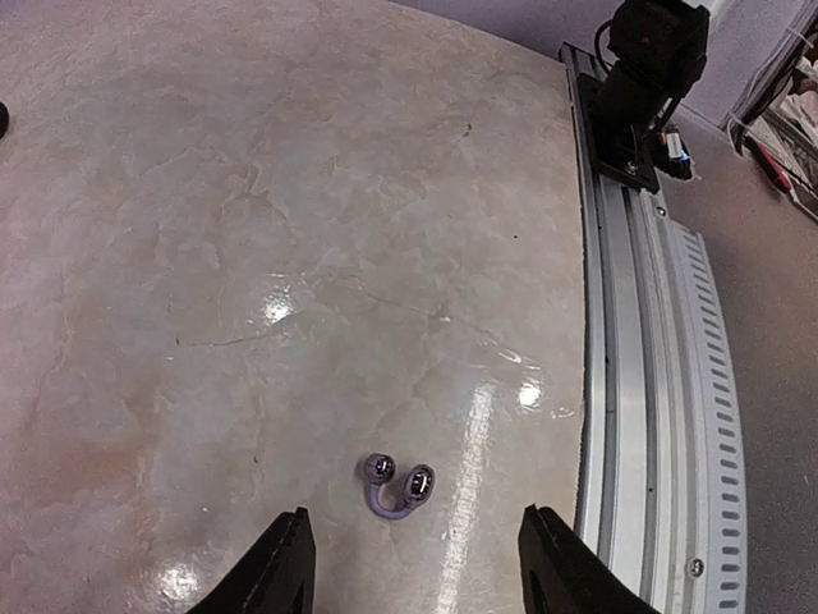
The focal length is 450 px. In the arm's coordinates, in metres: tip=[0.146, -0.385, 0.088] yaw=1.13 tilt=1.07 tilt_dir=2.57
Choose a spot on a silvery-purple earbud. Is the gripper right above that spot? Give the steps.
Silvery-purple earbud: at (378, 467)
Where the gripper would land: (368, 552)
Error right in the picture ≈ 0.003 m
Error up in the picture ≈ 0.034 m
Picture right, in the arm's axes = (cos(yaw), sin(yaw)) = (cos(1.13), sin(1.13)) = (0.427, 0.904)
Picture up, in the arm's axes = (-sin(yaw), cos(yaw)) = (-0.904, 0.427)
Move = error right * picture right + error up * picture up = 0.003 * (0.427, 0.904) + 0.034 * (-0.904, 0.427) = (-0.029, 0.017) m
Target = tip + move = (0.146, -0.385) + (-0.029, 0.017) = (0.117, -0.368) m
Length of the move = sqrt((-0.029)^2 + 0.017^2) = 0.034 m
Lined up (within 0.02 m)? 0.034 >= 0.02, so no
